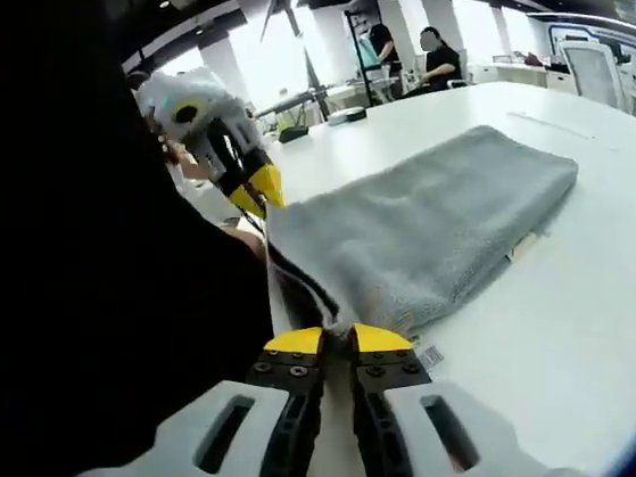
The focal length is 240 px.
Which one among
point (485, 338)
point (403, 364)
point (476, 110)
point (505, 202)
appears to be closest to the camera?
point (403, 364)

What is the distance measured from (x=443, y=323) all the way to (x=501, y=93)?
0.867 m

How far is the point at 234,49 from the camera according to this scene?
312.1 cm

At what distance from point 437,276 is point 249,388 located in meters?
0.145

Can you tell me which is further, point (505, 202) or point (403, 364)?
point (505, 202)

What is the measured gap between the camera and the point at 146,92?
17.1cm

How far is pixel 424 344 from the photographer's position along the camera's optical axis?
12.3cm

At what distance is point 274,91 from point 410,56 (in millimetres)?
2666

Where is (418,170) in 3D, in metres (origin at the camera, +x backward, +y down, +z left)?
(-0.258, -0.079, -0.118)

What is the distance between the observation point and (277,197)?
0.781ft

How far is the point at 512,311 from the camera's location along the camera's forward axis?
0.359 ft

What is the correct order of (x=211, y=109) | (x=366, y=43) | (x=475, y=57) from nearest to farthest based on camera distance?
(x=211, y=109), (x=366, y=43), (x=475, y=57)

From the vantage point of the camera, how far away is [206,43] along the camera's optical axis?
289.5 cm

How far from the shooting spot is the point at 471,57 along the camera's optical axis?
115.94 inches

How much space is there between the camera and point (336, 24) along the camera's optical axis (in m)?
3.122

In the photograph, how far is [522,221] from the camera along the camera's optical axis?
0.148 metres

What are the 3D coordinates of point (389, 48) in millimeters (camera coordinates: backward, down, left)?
(-2145, -2290, -847)

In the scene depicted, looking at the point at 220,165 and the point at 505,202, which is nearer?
the point at 505,202

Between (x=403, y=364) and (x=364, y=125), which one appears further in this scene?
(x=364, y=125)

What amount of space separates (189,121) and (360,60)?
1.968 meters

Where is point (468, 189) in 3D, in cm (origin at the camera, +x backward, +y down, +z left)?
(-20.5, -4.7, -15.1)

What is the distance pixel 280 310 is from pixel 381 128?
0.470 meters

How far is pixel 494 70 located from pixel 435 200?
11.146 feet
